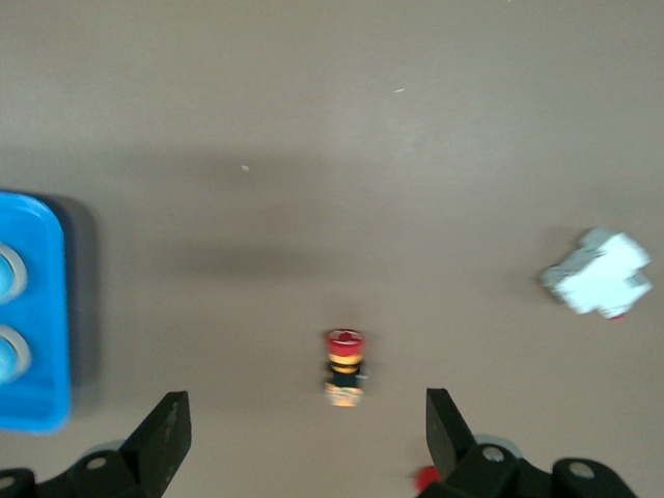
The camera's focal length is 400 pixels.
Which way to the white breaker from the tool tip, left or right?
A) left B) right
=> B) right
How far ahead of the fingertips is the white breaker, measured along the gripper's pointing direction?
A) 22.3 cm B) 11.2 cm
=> A) 22.3 cm
